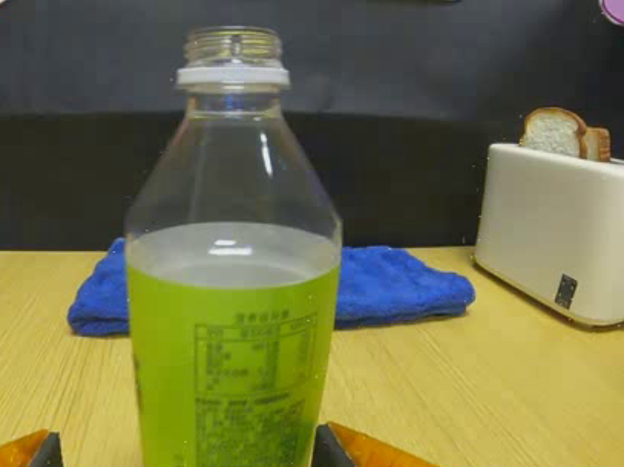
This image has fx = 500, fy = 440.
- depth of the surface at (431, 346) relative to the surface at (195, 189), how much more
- 23.5cm
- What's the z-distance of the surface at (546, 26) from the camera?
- 53.1cm
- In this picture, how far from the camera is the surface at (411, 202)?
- 54.6cm
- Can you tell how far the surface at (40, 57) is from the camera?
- 43.8cm
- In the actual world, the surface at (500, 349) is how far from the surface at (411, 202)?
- 24.5cm
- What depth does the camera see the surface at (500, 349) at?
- 34.3cm
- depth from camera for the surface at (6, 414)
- 20.9cm
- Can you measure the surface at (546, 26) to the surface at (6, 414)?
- 70.7cm
